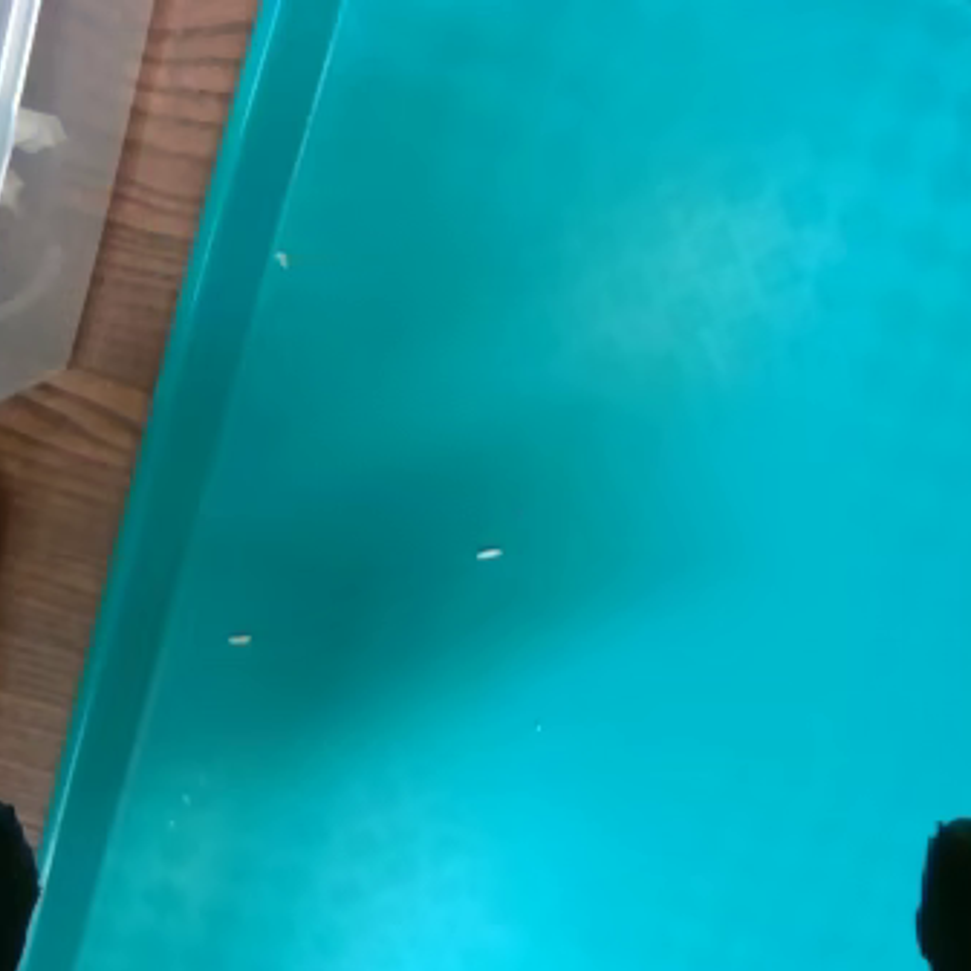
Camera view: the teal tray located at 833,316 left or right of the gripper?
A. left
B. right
B. right
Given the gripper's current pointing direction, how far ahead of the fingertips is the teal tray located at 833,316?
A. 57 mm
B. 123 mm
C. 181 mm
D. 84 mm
C. 181 mm
